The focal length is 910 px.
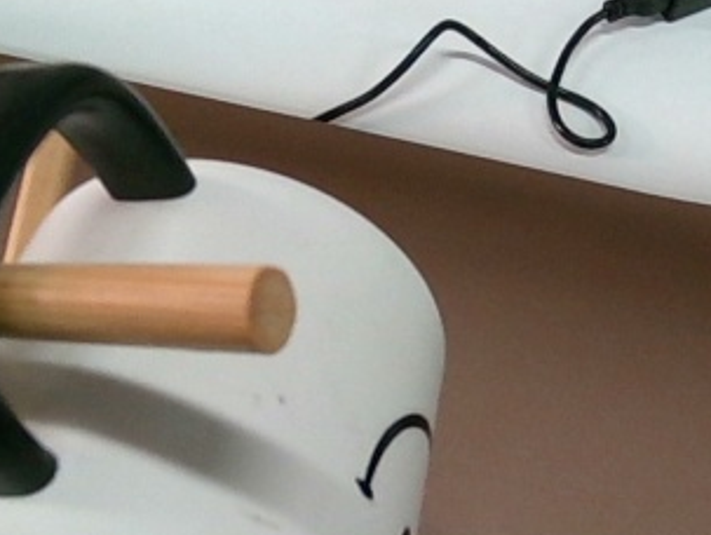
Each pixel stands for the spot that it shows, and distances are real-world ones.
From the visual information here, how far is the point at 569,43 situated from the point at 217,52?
22.0 centimetres

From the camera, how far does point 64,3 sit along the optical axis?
23.90 inches

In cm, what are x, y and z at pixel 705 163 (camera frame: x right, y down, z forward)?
(20.8, -6.2, 52.9)

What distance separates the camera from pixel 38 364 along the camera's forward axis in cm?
12.4

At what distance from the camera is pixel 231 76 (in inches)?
22.41

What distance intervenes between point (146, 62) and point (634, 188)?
1.003ft

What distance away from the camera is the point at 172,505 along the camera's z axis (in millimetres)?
116

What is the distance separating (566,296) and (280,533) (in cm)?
37.7

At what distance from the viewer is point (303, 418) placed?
0.132 m

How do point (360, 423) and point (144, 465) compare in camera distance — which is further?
point (360, 423)

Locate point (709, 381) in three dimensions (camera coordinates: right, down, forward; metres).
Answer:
(0.181, 0.058, 0.448)

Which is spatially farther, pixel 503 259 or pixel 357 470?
pixel 503 259

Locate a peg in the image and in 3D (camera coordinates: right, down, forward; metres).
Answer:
(90,310), at (-0.029, 0.005, 0.103)

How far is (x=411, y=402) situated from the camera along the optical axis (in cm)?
15.2

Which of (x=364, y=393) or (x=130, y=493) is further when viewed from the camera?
(x=364, y=393)

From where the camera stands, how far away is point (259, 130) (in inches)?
21.33

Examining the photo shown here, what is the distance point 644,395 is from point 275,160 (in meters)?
0.243

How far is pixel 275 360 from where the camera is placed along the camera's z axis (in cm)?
13.5
